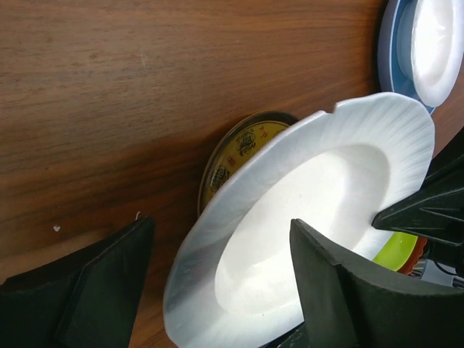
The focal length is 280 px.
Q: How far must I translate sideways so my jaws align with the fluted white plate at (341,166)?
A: Right by 0.081 meters.
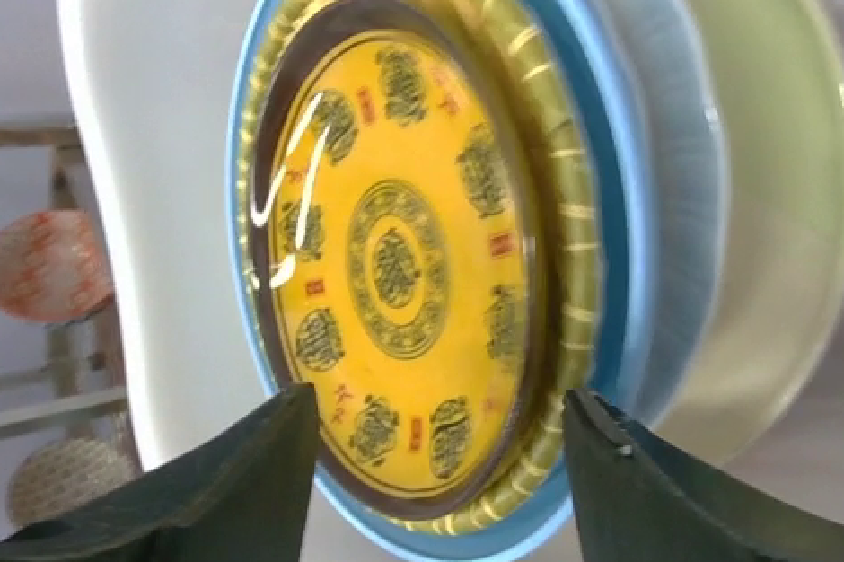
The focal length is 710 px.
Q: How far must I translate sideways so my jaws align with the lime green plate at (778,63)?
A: Right by 0.085 meters.
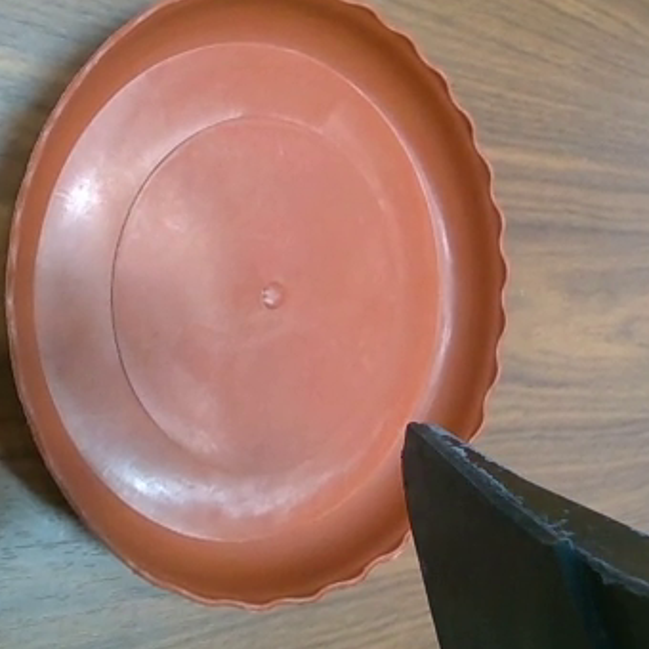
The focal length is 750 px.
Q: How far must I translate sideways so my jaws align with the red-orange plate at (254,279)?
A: Right by 0.017 meters.
